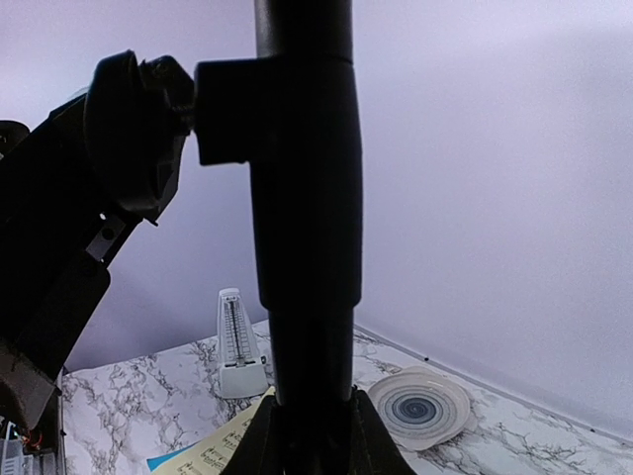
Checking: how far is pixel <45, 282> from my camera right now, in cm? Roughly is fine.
10
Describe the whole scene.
A thick black pole-like piece of equipment runs down the middle of the view, with another black jointed part on the left. Behind it is a white marble-patterned surface holding a white pyramid metronome, a yellowish sheet with printing on it, and a translucent round object with dark concentric rings. A plain pale lavender wall fills the background.
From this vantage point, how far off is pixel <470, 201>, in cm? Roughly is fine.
57
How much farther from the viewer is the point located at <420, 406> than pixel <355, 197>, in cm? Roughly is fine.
45
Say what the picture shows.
The picture shows black mechanical equipment close to the camera, in front of a white marbled tabletop with a white metronome, a yellowish printed sheet and a translucent round lid-like object on it.
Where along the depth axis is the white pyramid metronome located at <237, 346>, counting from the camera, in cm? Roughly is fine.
59
